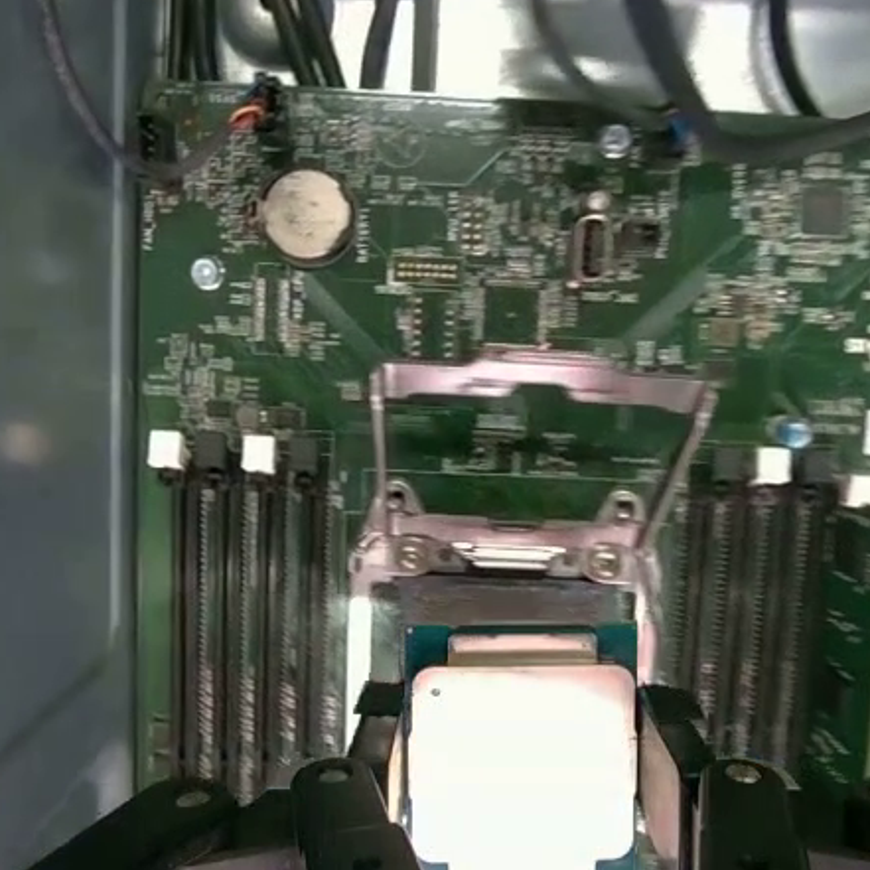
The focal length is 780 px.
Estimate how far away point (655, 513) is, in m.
0.194
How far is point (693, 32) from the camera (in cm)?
19.6
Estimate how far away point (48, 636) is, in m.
0.156
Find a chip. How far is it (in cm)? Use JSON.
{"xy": [823, 206], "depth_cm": 18.8}
